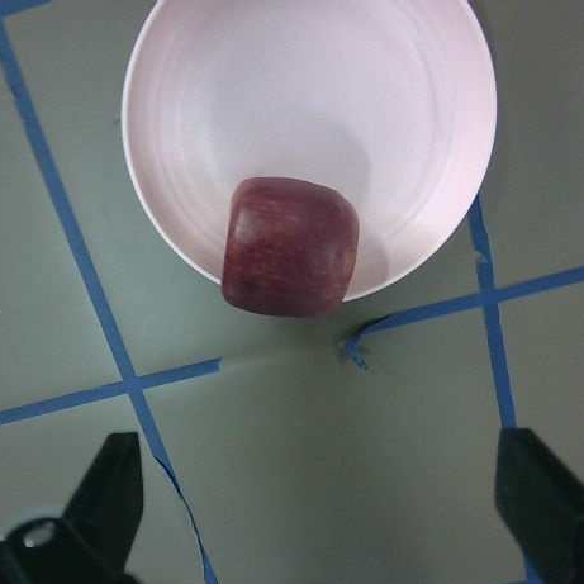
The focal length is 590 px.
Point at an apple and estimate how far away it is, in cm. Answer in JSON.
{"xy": [292, 246], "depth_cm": 29.1}
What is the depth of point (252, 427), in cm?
41.7
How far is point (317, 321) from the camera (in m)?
0.387
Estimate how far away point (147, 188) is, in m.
0.333
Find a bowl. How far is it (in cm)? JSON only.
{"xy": [364, 100], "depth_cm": 33.2}
